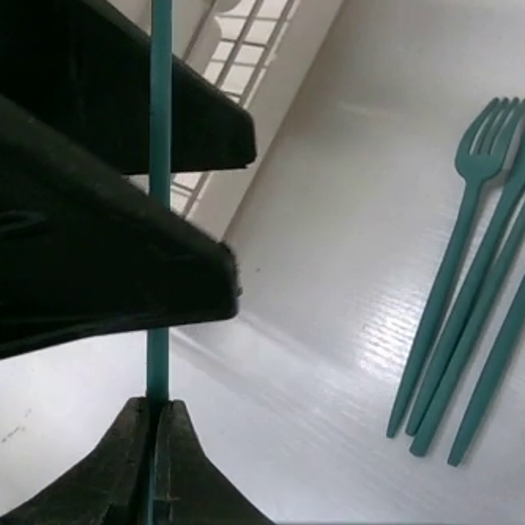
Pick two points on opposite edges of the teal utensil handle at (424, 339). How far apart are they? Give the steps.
Real span ≈ 13.2 cm
Endpoints: (391, 437), (479, 181)
Span in pixels = √((479 − 391)² + (437 − 181)²) = 271 px
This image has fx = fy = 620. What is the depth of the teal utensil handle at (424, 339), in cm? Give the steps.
Depth = focal length × real span ÷ span in pixels = 620 × 13.2 ÷ 271 = 30.2 cm
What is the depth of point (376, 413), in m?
0.313
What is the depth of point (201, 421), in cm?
38.1
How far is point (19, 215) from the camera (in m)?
0.100
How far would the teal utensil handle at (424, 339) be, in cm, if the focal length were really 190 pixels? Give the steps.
Depth = focal length × real span ÷ span in pixels = 190 × 13.2 ÷ 271 = 9.3 cm
